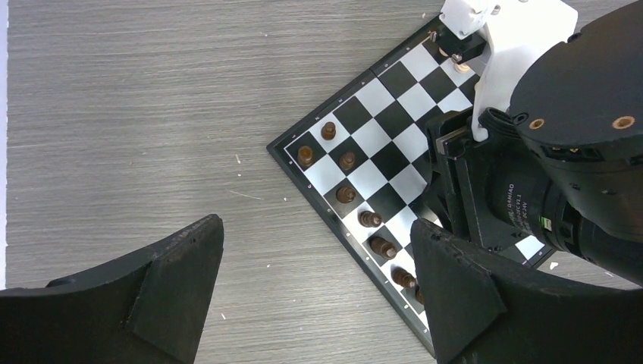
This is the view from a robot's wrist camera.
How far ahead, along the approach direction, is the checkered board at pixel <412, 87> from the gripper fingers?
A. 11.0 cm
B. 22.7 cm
B.
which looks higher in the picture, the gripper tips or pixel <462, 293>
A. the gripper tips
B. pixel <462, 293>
A.
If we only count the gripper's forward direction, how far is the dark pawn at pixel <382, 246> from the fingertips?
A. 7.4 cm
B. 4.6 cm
A.
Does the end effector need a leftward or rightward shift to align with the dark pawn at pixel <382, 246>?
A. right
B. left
A.
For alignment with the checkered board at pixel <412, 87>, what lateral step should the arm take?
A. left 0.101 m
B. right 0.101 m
B.
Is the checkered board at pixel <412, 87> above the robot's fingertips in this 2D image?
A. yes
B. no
A.
